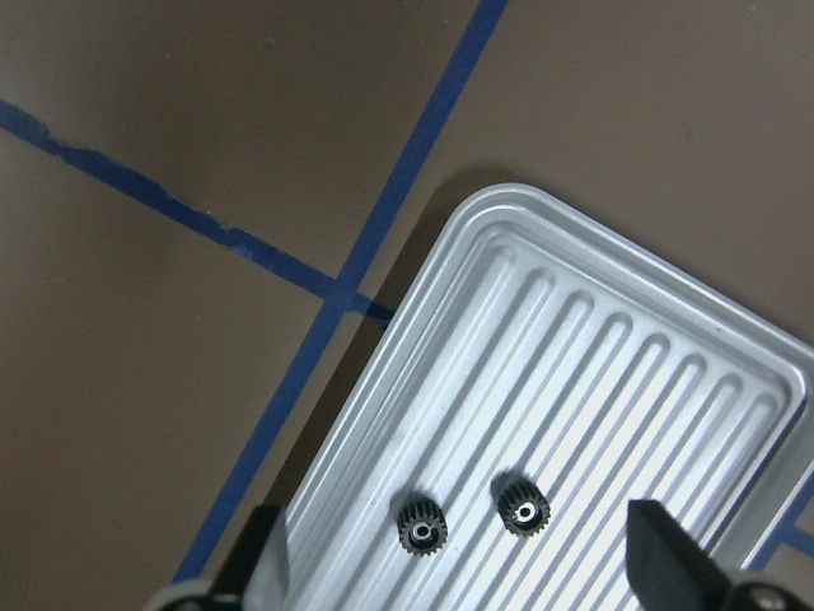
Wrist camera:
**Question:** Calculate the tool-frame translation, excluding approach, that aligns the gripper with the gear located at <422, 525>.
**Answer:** 0.006 m left; 0.048 m down

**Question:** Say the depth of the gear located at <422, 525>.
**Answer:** ~0.258 m

